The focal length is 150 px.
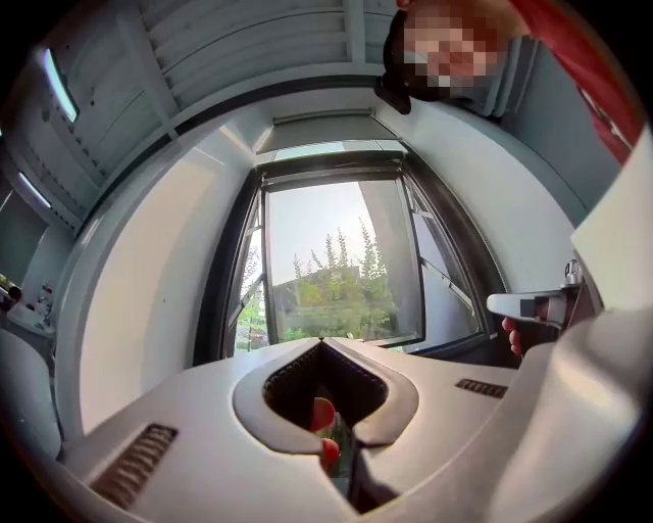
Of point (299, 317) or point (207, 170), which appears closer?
point (207, 170)

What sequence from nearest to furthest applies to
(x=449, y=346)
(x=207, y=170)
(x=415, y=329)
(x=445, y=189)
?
(x=449, y=346), (x=207, y=170), (x=445, y=189), (x=415, y=329)

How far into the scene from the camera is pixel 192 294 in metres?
0.29

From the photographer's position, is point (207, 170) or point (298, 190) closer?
point (207, 170)

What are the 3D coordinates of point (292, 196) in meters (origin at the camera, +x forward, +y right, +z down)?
(0.706, -0.155, -0.317)

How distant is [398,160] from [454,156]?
0.29 metres

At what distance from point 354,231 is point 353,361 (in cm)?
63.9

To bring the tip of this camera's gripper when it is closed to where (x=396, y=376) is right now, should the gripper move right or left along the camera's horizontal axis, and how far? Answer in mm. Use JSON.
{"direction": "right", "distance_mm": 24}

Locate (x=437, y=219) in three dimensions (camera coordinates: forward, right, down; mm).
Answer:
(448, 382, -147)

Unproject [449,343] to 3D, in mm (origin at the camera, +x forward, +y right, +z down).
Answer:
(274, 287, 188)

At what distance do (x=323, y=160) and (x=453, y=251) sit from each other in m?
0.62

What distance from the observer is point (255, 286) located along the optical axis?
573 millimetres

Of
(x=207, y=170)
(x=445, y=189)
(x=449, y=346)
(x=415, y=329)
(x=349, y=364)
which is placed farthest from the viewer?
(x=415, y=329)

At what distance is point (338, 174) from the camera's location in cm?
65.5

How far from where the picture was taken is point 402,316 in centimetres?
62.1

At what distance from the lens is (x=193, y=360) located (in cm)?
24.7

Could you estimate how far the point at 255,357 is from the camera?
0.07 meters

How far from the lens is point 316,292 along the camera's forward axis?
0.65 m

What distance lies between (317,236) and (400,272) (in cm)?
40.1

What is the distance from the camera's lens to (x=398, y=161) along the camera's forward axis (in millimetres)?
609

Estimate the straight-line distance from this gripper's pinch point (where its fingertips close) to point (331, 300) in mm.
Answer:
550

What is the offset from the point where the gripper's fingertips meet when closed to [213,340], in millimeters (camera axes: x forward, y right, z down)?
(188, -270, 133)

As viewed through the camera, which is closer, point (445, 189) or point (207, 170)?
point (207, 170)

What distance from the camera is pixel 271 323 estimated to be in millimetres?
631

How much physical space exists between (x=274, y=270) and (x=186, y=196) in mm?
452

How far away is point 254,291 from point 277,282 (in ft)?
0.40

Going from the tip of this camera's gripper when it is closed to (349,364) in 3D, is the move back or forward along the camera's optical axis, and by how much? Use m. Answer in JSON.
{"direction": "back", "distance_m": 0.035}
